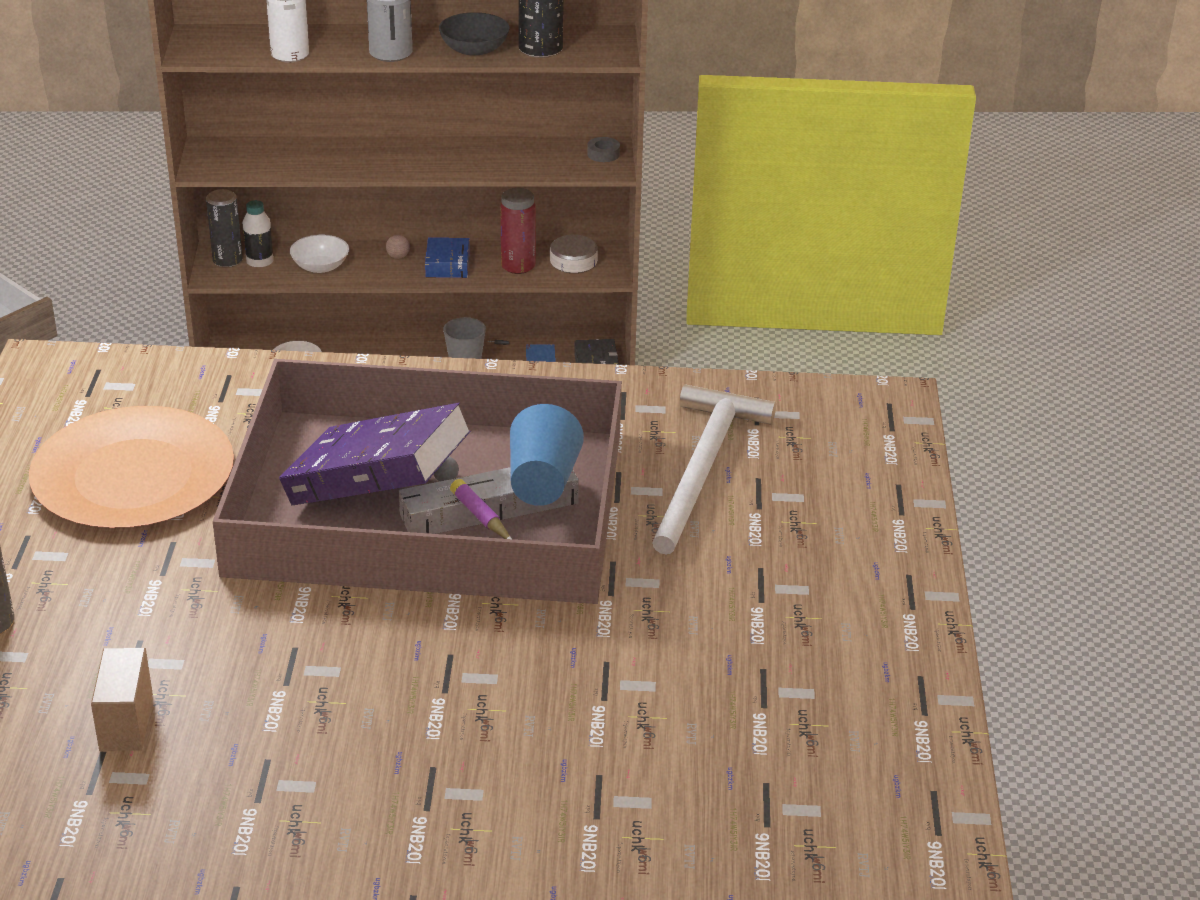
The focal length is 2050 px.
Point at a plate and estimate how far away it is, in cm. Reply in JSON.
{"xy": [131, 466], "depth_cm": 230.5}
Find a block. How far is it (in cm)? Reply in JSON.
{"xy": [122, 699], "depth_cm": 192.1}
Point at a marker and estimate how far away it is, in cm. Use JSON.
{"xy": [478, 507], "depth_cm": 218.4}
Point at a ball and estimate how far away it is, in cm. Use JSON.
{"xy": [447, 470], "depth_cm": 227.5}
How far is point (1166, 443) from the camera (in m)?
3.673
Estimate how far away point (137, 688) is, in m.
1.934
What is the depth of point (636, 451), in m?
2.353
